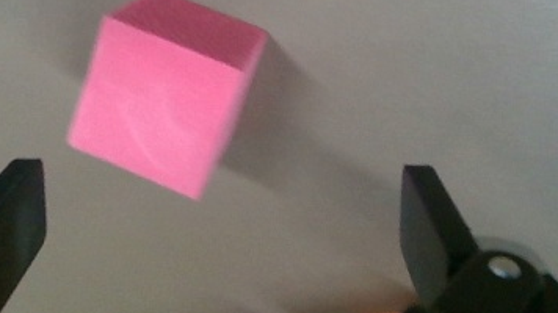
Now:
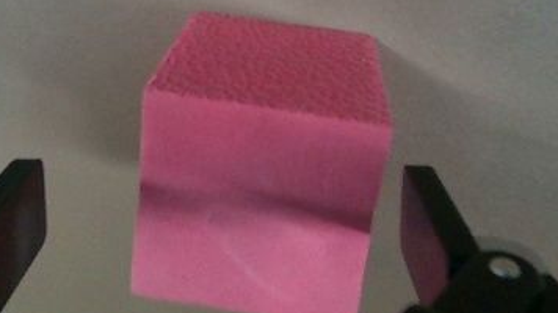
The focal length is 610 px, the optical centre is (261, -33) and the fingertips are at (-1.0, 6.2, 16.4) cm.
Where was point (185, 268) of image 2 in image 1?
[103, 135]
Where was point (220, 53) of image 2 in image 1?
[159, 12]
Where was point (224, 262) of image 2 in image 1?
[128, 137]
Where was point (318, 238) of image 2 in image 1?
[188, 135]
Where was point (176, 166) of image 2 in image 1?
[111, 69]
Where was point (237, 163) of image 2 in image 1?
[149, 75]
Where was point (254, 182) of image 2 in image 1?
[156, 90]
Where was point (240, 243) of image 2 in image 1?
[140, 127]
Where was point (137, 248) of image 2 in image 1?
[76, 116]
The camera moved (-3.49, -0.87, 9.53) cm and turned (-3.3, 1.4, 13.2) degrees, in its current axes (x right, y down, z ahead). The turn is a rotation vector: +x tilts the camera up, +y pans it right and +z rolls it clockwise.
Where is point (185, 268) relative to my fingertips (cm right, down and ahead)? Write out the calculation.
Same point in image 1: (103, 135)
Lens distortion: small
Without the rotation = (103, 135) rotated by (3.3, -1.4, -13.2) degrees = (128, 132)
Parallax in y = 132 - 268 = -136 px
Pixels from centre = 132 - (-33) = 165 px
Depth = (focal length × move down - pixels from centre × move ahead) / parallax = (610 × (-0.87) - 165 × 9.53) / (-136) = (-530.7 - 1572.45) / (-136) = -2103.15 / (-136) = 15.5 cm
Right of the camera = (x - centre x) × depth / focal length = (185 - 261) × 15.5 / 610 = -1.9 cm
Down from the camera = (y - centre y) × depth / focal length = (268 - (-33)) × 15.5 / 610 = 7.6 cm
Offset = (right, down, depth) - fingertips = (-1.9, 7.6, 15.5) - (-1.0, 6.2, 16.4) = (-0.9, 1.4, -0.9) cm
Between the fingers? maybe
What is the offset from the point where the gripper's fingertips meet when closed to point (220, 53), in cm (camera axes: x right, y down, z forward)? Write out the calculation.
Same point in image 1: (159, 12)
Lens distortion: small
Without the rotation = (159, 12) rotated by (3.3, -1.4, -13.2) degrees = (153, 1)
Parallax in x = 153 - 220 = -67 px
Pixels from centre = 153 - 261 = -108 px
Depth = (focal length × move right - pixels from centre × move ahead) / parallax = (610 × (-3.49) - (-108) × 9.53) / (-67) = (-2128.9 - (-1029.24)) / (-67) = -1099.66 / (-67) = 16.4 cm
Right of the camera = (x - centre x) × depth / focal length = (220 - 261) × 16.4 / 610 = -1.1 cm
Down from the camera = (y - centre y) × depth / focal length = (53 - (-33)) × 16.4 / 610 = 2.3 cm
Offset = (right, down, depth) - fingertips = (-1.1, 2.3, 16.4) - (-1.0, 6.2, 16.4) = (-0.1, -3.9, 0.0) cm
Between the fingers? no
